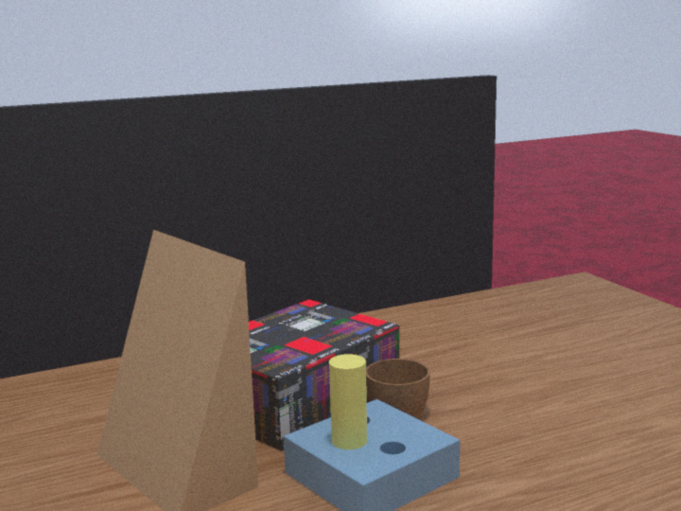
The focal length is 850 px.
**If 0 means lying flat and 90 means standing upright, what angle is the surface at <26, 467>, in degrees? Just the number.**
0

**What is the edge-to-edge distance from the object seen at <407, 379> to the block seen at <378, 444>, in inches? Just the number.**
0.3

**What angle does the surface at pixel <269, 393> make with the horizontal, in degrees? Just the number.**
90

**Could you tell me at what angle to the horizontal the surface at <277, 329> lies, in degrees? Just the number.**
0

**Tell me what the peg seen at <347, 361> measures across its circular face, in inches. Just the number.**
1.0

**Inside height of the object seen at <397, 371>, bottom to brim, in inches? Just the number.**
1.3

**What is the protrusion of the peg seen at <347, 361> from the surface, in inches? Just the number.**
2.3

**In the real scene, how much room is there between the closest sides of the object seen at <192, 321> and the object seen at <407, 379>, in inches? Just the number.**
4.6

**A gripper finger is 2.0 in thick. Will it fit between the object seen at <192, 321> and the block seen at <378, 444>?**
No.

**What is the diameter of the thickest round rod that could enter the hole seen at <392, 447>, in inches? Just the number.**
0.7

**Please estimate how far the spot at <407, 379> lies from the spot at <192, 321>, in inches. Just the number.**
8.1

